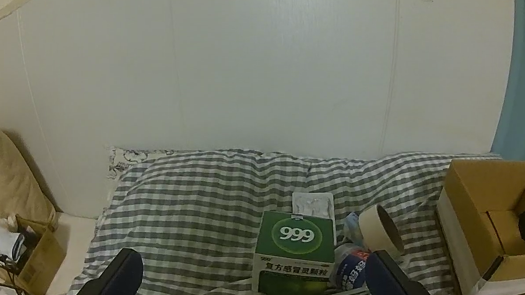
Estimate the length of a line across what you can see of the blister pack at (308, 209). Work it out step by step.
Physical span ≈ 6.7 cm
Edge pixels: (292, 209), (334, 210)
Apparent span = √((334 - 292)² + (210 - 209)²) = 42 px
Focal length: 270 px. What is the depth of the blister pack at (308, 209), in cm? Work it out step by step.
Depth = focal length · physical span / apparent span = 270 · 6.7 / 42 = 43.1 cm
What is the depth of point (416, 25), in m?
0.363
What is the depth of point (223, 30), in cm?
39.7
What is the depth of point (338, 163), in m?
0.468
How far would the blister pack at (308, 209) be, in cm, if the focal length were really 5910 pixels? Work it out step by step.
Depth = focal length · physical span / apparent span = 5910 · 6.7 / 42 = 942.8 cm
